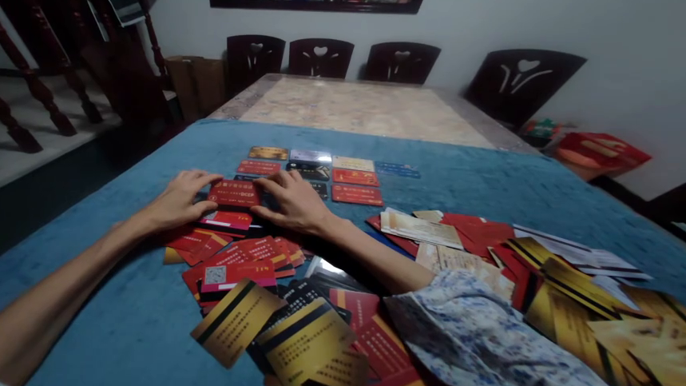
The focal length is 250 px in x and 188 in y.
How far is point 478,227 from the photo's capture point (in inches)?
19.51

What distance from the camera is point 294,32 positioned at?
1.403m

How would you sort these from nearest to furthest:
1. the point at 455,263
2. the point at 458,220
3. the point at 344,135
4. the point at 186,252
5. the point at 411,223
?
the point at 186,252
the point at 455,263
the point at 411,223
the point at 458,220
the point at 344,135

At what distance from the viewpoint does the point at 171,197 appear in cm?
27.5

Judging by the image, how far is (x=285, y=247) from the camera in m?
0.348

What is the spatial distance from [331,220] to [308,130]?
0.431 meters

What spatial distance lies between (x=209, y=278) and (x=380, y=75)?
6.074ft

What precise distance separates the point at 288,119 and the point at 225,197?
468mm

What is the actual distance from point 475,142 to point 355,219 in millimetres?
566

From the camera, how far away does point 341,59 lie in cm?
156.2

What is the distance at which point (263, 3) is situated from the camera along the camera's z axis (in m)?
1.353

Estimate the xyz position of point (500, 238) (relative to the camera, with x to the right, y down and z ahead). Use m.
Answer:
(0.219, 0.084, 0.480)

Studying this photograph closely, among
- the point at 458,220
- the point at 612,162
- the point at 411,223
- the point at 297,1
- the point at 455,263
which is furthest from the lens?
the point at 612,162

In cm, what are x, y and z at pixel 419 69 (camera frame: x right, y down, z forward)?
(47.7, -104.4, 168.3)

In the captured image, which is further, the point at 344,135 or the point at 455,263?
the point at 344,135

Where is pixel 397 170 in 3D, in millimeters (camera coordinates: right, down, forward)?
(108, -66, 594)

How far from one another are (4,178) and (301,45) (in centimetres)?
182.7

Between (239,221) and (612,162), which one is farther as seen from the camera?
(612,162)

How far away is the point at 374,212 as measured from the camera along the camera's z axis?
0.462 meters

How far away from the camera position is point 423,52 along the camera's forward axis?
1.623 m

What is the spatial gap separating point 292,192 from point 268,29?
1.869m

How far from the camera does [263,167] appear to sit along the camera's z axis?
489mm
